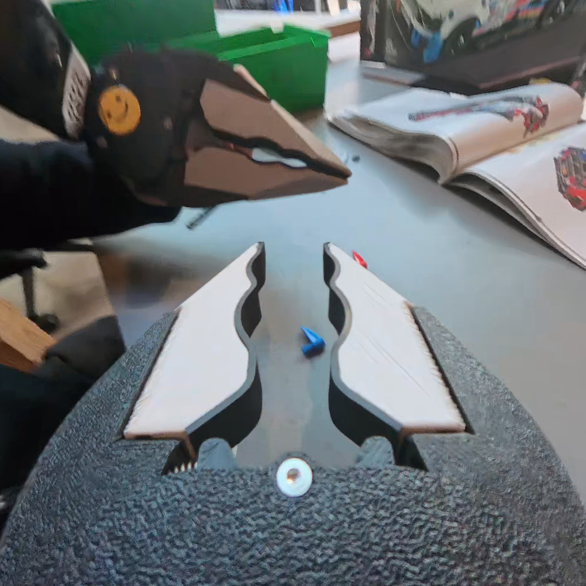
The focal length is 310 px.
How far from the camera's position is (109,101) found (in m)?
0.180

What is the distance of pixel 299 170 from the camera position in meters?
0.186

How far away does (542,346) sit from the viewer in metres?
0.200

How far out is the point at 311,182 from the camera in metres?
0.189

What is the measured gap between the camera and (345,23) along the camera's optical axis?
706 millimetres

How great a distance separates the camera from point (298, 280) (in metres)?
0.266

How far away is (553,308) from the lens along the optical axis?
21.7cm

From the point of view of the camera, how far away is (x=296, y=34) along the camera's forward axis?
55.3 cm

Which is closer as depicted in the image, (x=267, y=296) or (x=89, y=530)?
(x=89, y=530)

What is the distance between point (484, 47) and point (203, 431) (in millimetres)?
677

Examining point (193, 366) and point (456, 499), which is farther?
point (193, 366)

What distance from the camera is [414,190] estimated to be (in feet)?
1.091

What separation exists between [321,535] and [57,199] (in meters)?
0.325

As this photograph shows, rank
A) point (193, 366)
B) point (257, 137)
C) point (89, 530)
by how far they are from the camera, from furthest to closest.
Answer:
point (257, 137) → point (193, 366) → point (89, 530)

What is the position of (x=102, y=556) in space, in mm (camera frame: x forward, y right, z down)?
(45, -26, 36)

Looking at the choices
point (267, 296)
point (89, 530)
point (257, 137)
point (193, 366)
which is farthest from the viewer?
point (267, 296)

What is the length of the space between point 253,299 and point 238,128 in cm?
12.8

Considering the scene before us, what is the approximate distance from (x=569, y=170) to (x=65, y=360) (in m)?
0.564

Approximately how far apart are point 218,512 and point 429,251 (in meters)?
0.265

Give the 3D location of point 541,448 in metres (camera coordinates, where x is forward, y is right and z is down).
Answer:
(0.061, 0.048, 0.030)

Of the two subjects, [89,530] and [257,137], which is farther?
[257,137]

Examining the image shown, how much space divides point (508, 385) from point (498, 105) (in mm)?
326

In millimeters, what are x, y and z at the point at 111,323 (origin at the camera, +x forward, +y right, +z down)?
(410, -236, 39)
